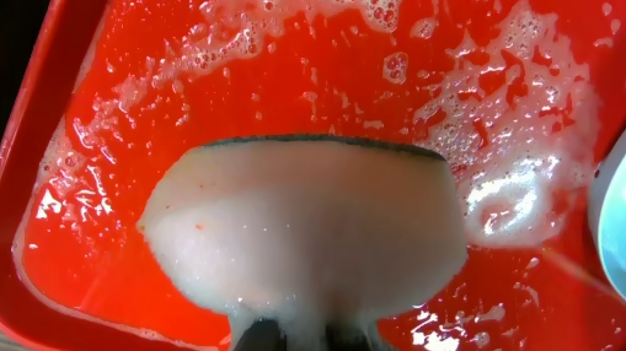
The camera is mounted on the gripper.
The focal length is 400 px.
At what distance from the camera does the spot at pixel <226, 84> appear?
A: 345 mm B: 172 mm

B: 172 mm

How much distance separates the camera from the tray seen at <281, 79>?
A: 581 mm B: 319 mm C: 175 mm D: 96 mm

C: 175 mm

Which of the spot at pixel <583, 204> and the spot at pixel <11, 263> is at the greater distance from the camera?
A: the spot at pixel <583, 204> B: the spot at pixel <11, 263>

A: the spot at pixel <583, 204>

